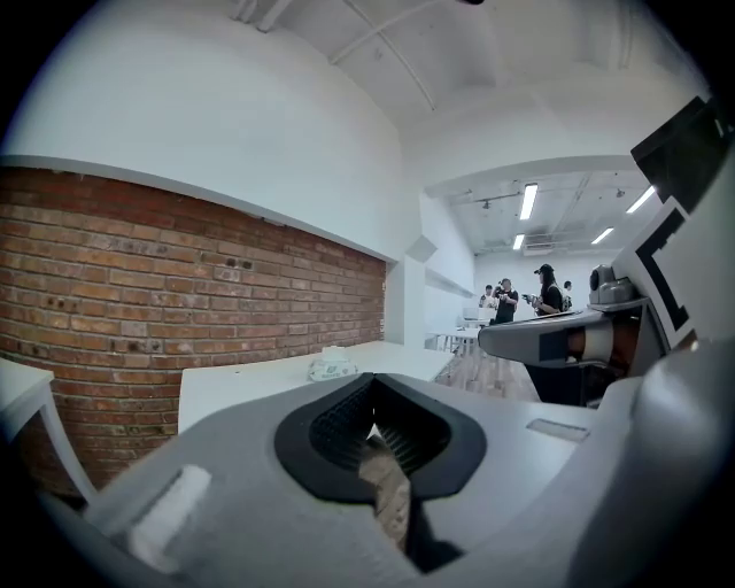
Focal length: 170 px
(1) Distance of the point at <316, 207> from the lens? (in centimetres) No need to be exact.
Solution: 77 centimetres
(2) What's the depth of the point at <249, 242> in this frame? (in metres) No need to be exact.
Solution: 0.65 metres
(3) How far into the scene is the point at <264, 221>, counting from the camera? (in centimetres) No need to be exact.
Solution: 70 centimetres
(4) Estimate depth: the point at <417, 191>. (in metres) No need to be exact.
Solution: 1.32 metres
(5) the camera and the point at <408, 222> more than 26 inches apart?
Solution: Yes
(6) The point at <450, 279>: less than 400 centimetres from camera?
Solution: Yes
